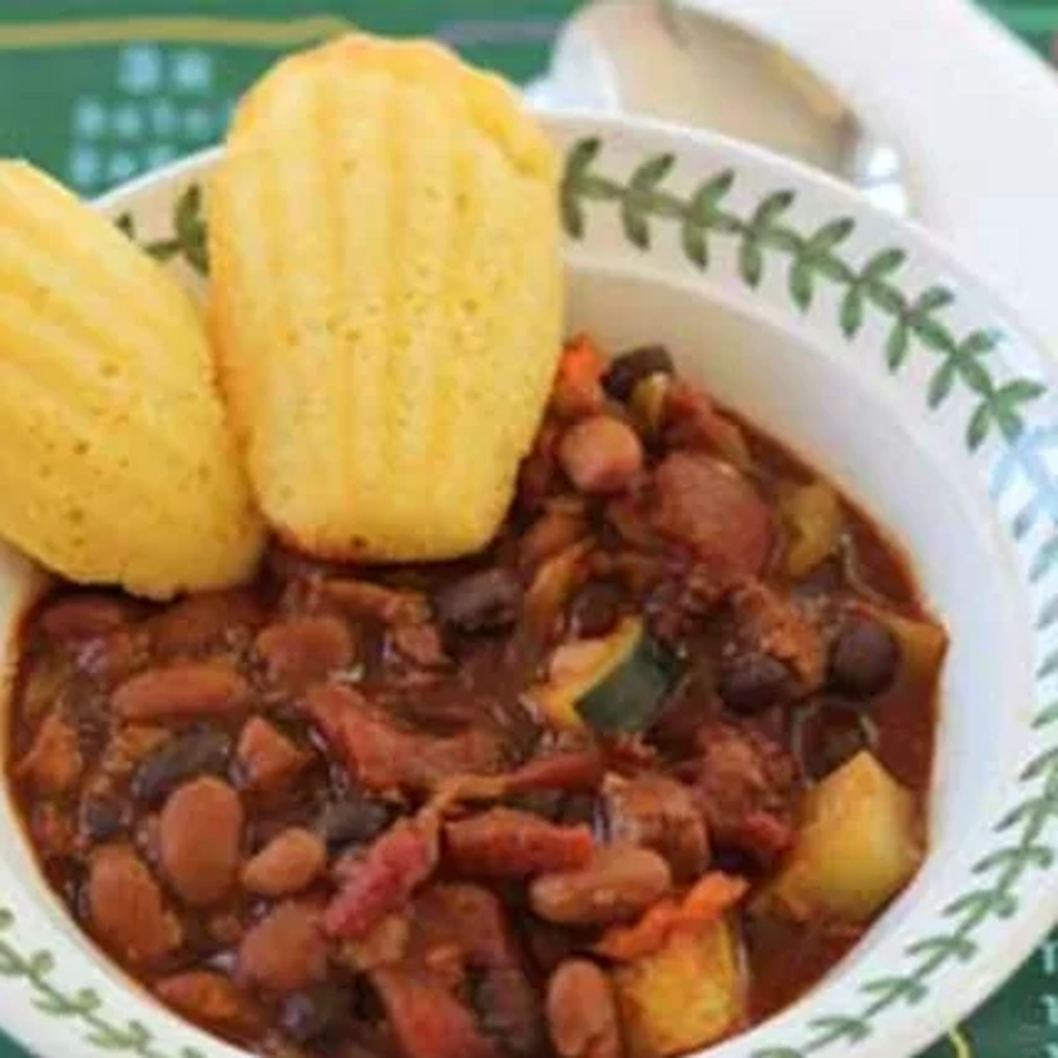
<question>What's the pinto bean at [601, 888]'s width?</question>
<answer>0.3 inches</answer>
<question>Please, the length of the pinto bean at [601, 888]?</question>
<answer>0.6 inches</answer>
<question>For this image, determine the depth of the black bean at [181, 765].</question>
<answer>21.5 inches</answer>
<question>Give an estimate of the distance between the pinto bean at [601, 888] and the black bean at [181, 765].</question>
<answer>2.2 inches</answer>
<question>What's the biggest dimension of the black bean at [181, 765]?</question>
<answer>0.5 inches</answer>
